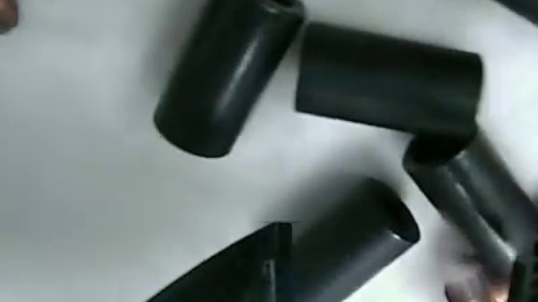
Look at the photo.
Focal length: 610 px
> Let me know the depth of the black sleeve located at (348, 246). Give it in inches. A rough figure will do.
5 in
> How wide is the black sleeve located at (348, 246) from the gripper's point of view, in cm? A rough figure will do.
2 cm
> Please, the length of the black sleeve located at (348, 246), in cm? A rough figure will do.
3 cm
